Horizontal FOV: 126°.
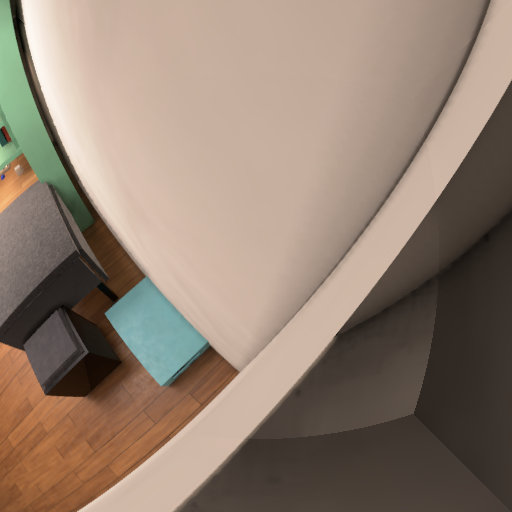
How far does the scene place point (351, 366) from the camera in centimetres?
20.3

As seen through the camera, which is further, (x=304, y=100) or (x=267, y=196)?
(x=267, y=196)

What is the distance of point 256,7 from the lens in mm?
61

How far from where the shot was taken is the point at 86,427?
1121 millimetres

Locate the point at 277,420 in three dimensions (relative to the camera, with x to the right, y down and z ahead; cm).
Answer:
(2.9, 21.9, 25.6)

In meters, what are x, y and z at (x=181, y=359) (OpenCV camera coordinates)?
(-0.497, 0.690, 1.397)

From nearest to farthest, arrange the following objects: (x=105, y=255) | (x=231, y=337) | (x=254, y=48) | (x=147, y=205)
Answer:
(x=254, y=48) → (x=147, y=205) → (x=231, y=337) → (x=105, y=255)

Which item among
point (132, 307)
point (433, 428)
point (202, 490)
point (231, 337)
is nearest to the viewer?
point (433, 428)

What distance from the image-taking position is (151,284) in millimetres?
1644

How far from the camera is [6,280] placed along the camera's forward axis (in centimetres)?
88.7

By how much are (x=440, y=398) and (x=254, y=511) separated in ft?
0.484

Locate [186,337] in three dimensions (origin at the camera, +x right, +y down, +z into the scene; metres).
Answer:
(-0.475, 0.557, 1.479)

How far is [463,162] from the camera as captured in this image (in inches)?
3.82

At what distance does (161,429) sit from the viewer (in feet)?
4.114

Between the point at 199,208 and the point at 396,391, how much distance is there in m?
0.231

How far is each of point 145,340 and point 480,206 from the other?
5.666 feet

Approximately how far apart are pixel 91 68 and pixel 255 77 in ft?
1.001

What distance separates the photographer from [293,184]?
126 mm

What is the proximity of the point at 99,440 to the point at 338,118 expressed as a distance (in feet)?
7.112

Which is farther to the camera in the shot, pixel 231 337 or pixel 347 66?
pixel 231 337

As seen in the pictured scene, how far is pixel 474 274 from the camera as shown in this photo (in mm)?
102

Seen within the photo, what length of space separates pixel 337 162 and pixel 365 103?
0.106 feet
